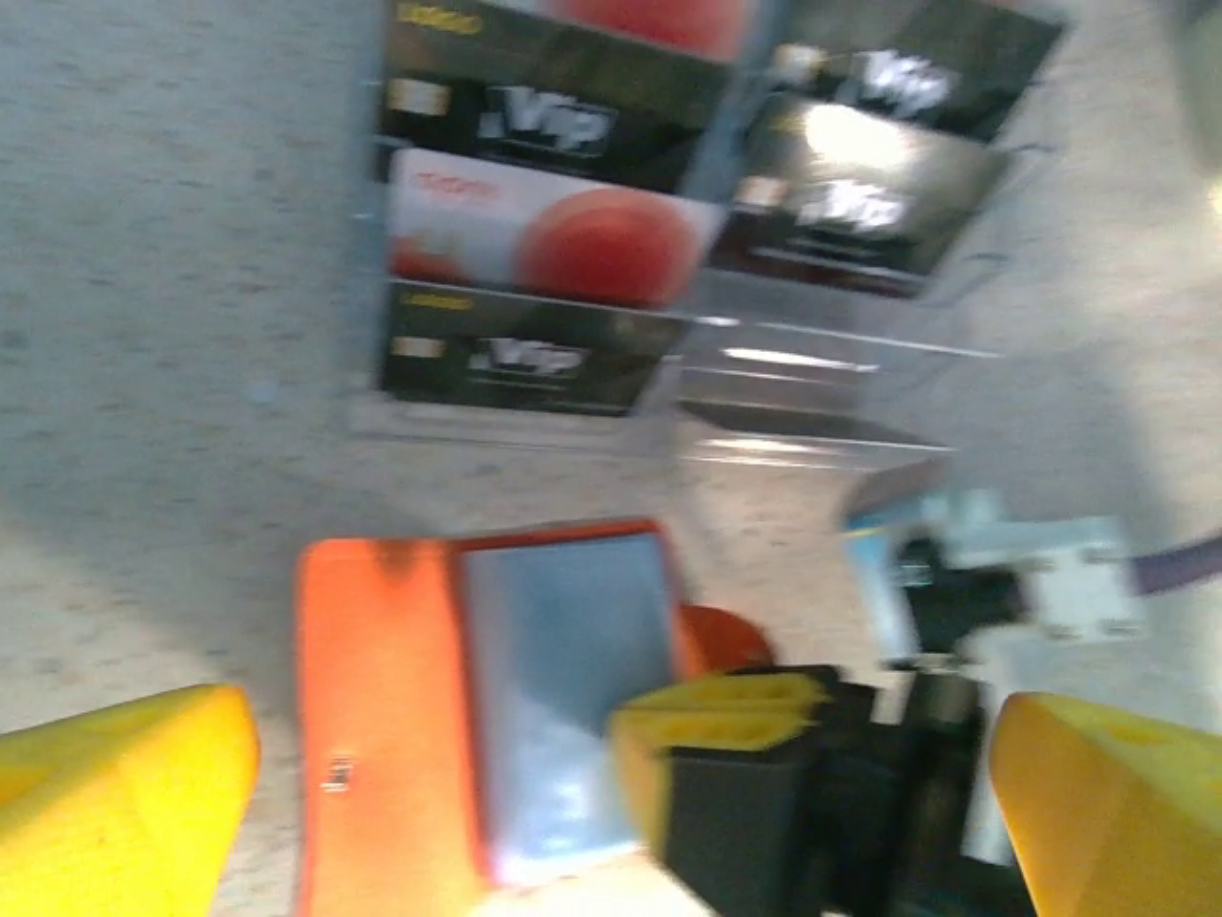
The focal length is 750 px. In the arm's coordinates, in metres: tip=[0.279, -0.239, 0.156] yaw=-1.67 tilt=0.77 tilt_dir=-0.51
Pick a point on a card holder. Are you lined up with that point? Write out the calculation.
Card holder: at (468, 725)
Going straight down, the gripper lands at: (451, 667)
Gap right in the image ≈ 0.007 m
Gap up in the image ≈ -0.016 m
Image right, in the arm's axes = (cos(yaw), sin(yaw)) = (cos(-1.67), sin(-1.67)) = (-0.099, -0.995)
Image up, in the arm's axes = (-sin(yaw), cos(yaw)) = (0.995, -0.099)
Move = gap right · image right + gap up · image up = 0.007 · (-0.099, -0.995) + (-0.016) · (0.995, -0.099) = (-0.017, -0.005) m
Target = tip + move = (0.279, -0.239) + (-0.017, -0.005) = (0.262, -0.244) m
Distance to move = √((-0.017)² + (-0.005)²) = 0.018 m
Lined up (within 0.02 m)? 0.018 < 0.02, so yes
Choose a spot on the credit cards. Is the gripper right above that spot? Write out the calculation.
Credit cards: at (545, 239)
Going straight down, the gripper lands at: (451, 667)
Gap right in the image ≈ 0.012 m
Gap up in the image ≈ 0.115 m
Image right, in the arm's axes = (cos(yaw), sin(yaw)) = (cos(-1.67), sin(-1.67)) = (-0.099, -0.995)
Image up, in the arm's axes = (-sin(yaw), cos(yaw)) = (0.995, -0.099)
Move = gap right · image right + gap up · image up = 0.012 · (-0.099, -0.995) + 0.115 · (0.995, -0.099) = (0.113, -0.023) m
Target = tip + move = (0.279, -0.239) + (0.113, -0.023) = (0.392, -0.262) m
Distance to move = √(0.113² + (-0.023)²) = 0.115 m
Lined up (within 0.02 m)? 0.115 ≥ 0.02, so no
